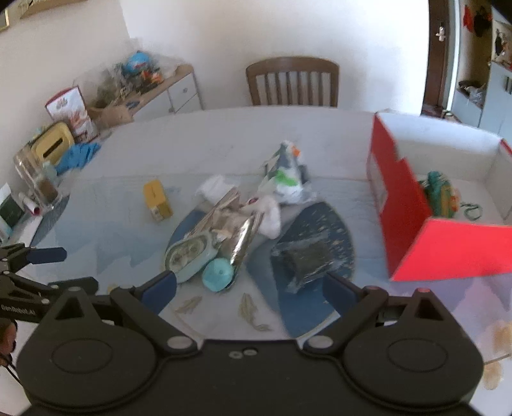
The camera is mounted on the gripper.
Would a 2 inches slot accommodate the teal ball widthwise? Answer yes or no. -> Yes
Depth to the silvery wrapper, please. Roughly is fine. Answer in a sentence. -> The silvery wrapper sits about 10 inches away.
Can you see whether the green toy or the yellow box at (157,199) is farther from the camera? Answer in a sentence. -> It's the yellow box.
Report the depth value at the sideboard. Roughly is fine. Answer in a sentence. -> The depth is 35 inches.
Seen from the camera, which is farther off, the yellow container or the dark packet? Answer in a sentence. -> The yellow container lies farther out.
How far is the teal ball from where the picture was taken? Roughly is fine. Tell me briefly. -> Close to 10 inches.
